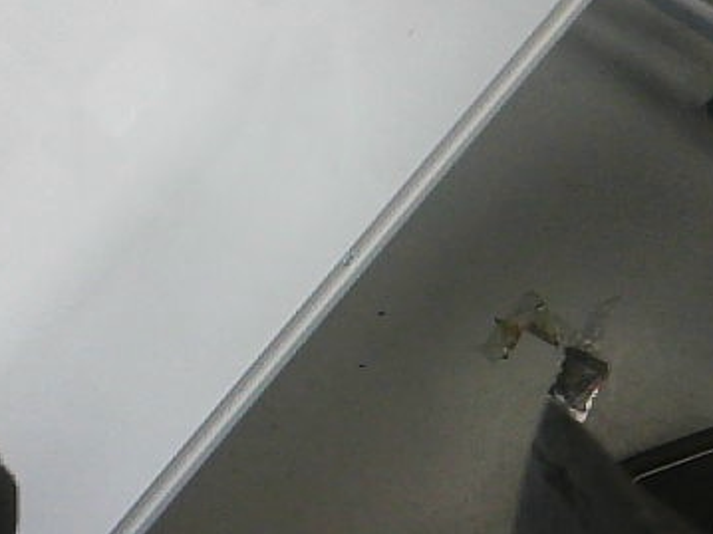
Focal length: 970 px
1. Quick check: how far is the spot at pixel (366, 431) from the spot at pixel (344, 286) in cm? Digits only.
65.4
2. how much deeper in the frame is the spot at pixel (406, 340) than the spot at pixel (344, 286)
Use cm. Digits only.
66.0
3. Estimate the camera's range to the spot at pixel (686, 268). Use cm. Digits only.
117.2
